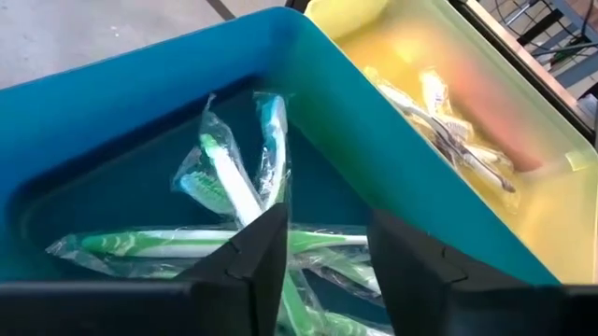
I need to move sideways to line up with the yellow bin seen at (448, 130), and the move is 0.12 m to the right.
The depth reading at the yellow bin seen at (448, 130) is 0.26 m.
